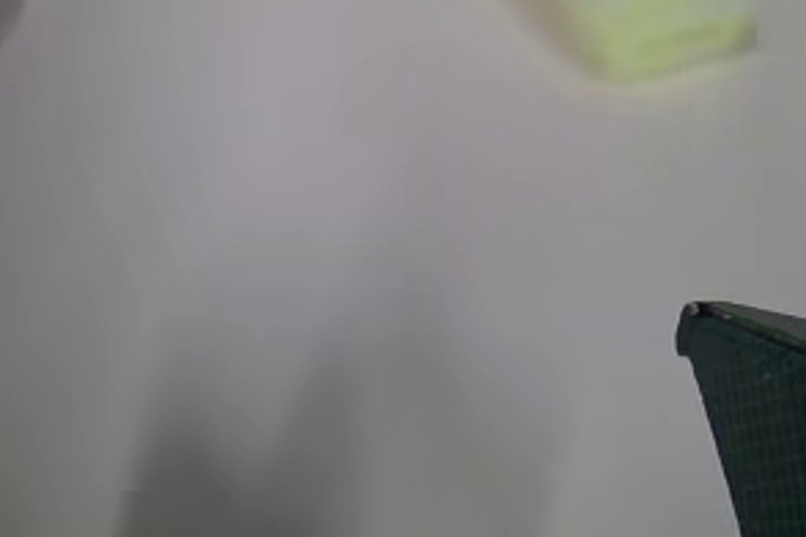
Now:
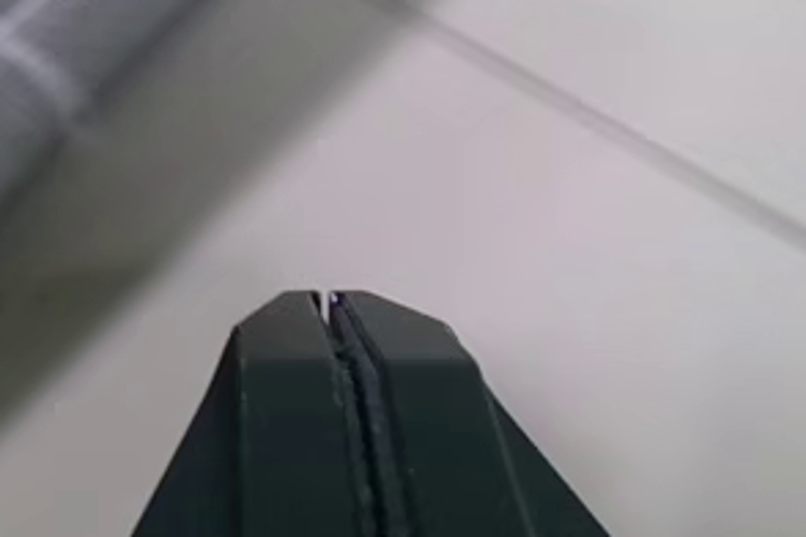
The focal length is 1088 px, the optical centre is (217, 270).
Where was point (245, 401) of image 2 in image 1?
on the gripper
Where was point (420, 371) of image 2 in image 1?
on the gripper
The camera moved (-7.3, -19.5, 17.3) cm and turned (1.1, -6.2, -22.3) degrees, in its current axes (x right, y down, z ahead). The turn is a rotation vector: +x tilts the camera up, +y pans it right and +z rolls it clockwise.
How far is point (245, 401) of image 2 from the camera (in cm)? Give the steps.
Same point in image 1: it moves with the camera, so can't triangulate
Estimated depth: about 7.4 cm
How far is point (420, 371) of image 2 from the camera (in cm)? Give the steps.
Same point in image 1: it moves with the camera, so can't triangulate
Estimated depth: about 7.5 cm
